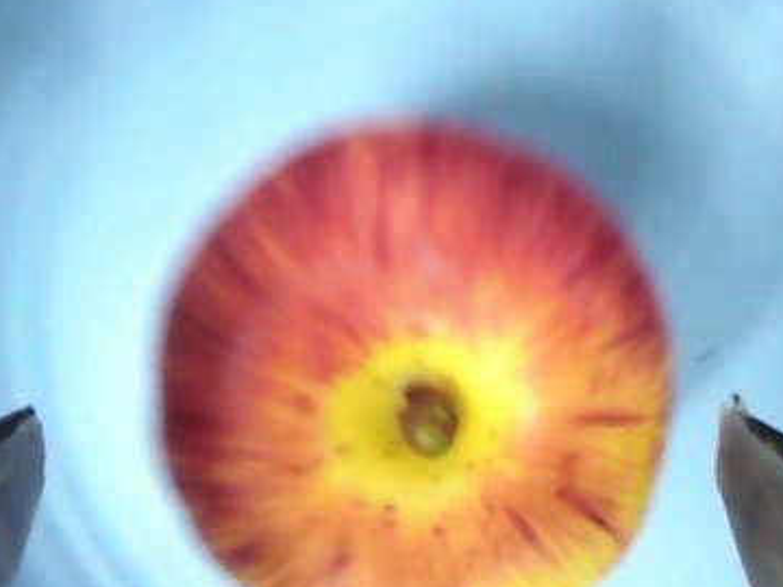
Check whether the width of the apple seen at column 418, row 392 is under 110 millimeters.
yes
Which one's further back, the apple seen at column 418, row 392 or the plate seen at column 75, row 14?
the plate
